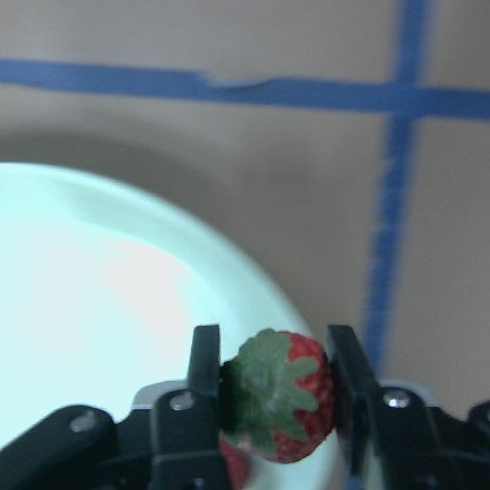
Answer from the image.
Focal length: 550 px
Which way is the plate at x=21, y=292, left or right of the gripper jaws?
Left.
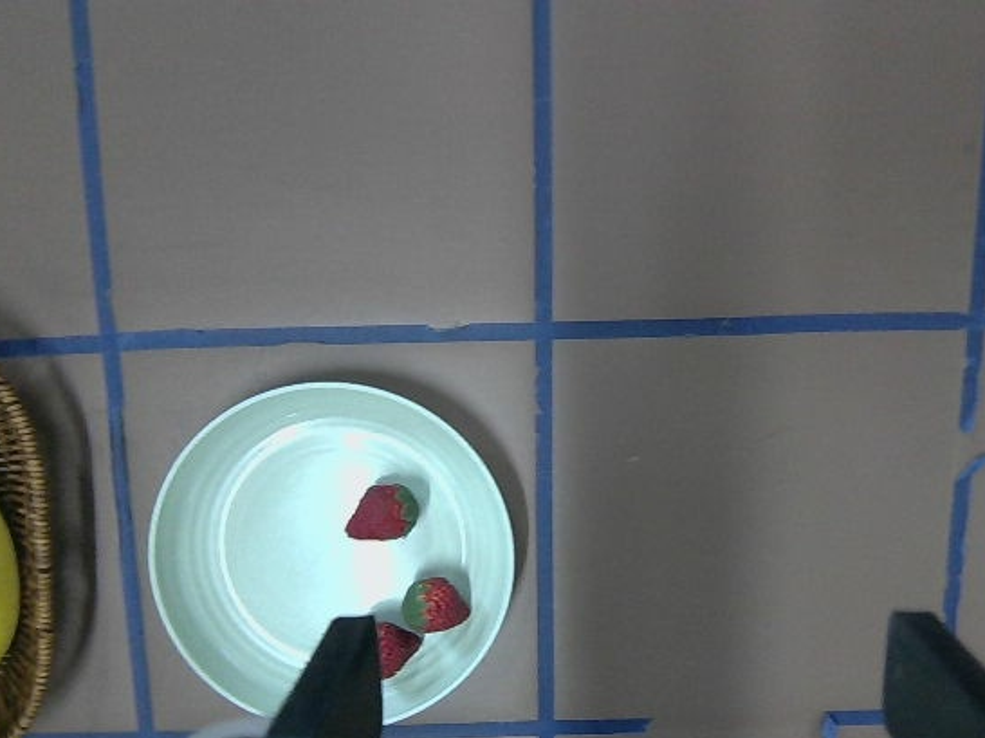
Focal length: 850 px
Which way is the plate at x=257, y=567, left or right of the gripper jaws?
Left.
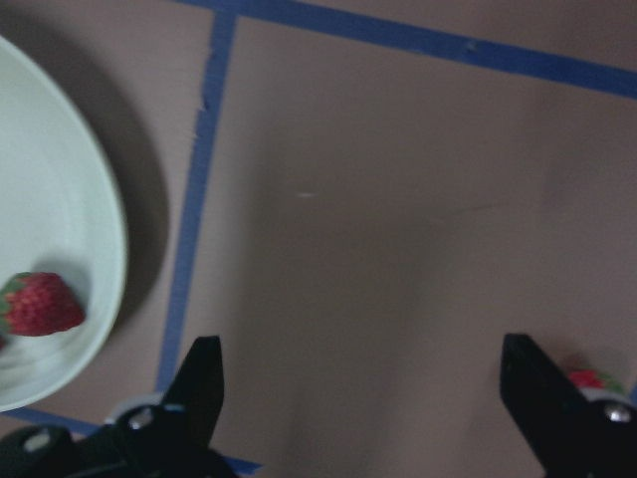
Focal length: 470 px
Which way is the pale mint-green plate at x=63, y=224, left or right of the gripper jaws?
Left.
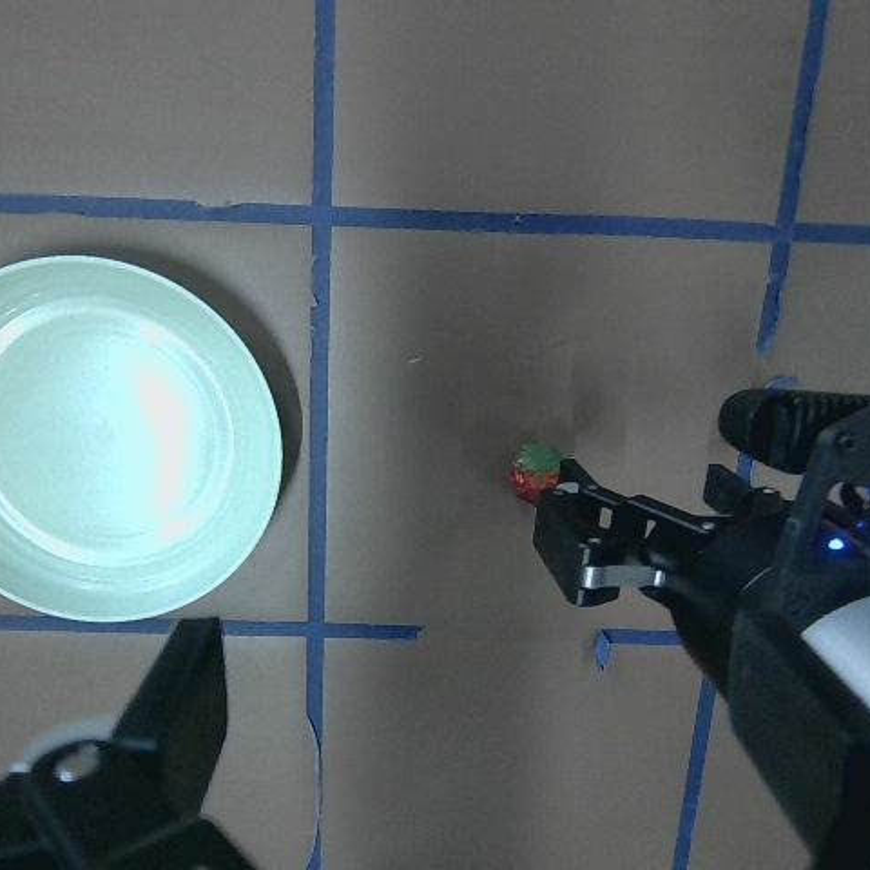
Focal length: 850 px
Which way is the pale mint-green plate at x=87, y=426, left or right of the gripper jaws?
Left.
